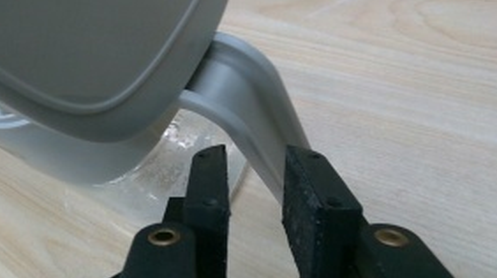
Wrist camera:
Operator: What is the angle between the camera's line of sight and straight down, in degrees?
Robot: 34
